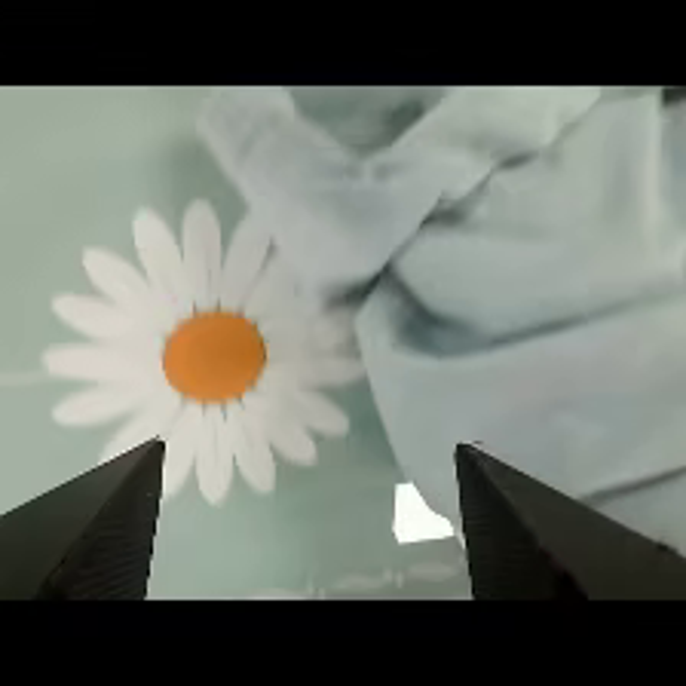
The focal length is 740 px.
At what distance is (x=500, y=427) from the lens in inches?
12.35

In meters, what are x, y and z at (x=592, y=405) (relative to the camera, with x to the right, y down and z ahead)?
(0.120, 0.023, 0.325)

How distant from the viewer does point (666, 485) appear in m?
0.352

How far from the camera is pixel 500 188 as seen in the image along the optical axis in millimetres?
286

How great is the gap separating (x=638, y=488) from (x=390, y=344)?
0.498ft

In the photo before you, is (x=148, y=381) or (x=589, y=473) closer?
(x=148, y=381)

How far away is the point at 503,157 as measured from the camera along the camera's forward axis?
283 millimetres

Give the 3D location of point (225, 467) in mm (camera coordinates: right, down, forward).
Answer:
(-36, 43, 282)

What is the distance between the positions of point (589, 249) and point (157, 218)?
0.573 ft

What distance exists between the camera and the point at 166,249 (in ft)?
0.834

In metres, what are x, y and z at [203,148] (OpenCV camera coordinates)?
(-0.040, -0.070, 0.251)

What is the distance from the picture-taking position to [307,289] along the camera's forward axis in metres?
0.272

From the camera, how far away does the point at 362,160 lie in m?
0.267

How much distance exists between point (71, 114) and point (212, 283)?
7.1cm

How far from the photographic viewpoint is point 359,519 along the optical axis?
306 mm

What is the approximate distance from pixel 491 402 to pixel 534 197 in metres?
0.085

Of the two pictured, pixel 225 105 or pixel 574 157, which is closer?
pixel 225 105

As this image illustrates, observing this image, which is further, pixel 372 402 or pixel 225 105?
pixel 372 402

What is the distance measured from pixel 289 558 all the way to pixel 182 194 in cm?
15.2

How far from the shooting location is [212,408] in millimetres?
274

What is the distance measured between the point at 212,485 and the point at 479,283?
0.131 m
